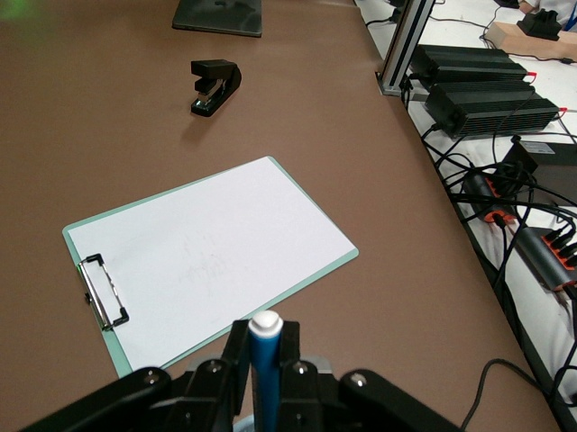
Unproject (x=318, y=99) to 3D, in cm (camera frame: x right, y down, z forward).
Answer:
(5.6, -23.8, 70.1)

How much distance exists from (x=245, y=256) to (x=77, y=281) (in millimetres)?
189

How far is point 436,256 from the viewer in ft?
1.584

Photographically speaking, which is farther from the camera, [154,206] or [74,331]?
[154,206]

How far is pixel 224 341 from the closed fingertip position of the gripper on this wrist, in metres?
0.222

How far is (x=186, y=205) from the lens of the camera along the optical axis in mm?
474

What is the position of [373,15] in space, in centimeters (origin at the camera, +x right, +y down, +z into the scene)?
(25.3, -61.8, 105.7)

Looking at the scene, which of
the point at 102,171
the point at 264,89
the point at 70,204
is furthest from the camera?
the point at 264,89

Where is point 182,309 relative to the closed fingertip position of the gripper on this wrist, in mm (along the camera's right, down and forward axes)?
(-107, 40, 216)

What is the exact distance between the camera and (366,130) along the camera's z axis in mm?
656

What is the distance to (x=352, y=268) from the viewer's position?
45.0 centimetres

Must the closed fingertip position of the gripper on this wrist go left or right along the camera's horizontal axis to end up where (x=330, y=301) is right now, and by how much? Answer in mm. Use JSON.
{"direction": "right", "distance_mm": 58}

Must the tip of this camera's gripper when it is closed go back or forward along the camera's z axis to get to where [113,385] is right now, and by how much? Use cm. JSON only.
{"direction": "back", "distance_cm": 5.7}

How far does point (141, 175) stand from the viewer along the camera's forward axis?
50.0cm

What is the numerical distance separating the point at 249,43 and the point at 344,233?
57.2 cm

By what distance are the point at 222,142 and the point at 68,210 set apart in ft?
0.799

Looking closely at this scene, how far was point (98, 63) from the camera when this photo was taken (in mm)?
670

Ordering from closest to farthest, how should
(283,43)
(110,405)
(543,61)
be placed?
(110,405)
(283,43)
(543,61)

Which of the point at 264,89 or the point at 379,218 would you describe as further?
the point at 264,89

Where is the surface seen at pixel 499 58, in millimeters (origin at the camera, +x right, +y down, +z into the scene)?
(511, -388, 844)

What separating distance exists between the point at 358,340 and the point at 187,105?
0.489 metres

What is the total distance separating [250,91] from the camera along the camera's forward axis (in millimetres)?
685

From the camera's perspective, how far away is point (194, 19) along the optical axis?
0.837m

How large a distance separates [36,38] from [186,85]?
1.090 feet

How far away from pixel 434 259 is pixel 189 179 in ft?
1.194

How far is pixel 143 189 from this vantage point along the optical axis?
484 mm

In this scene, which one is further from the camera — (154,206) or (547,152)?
(547,152)
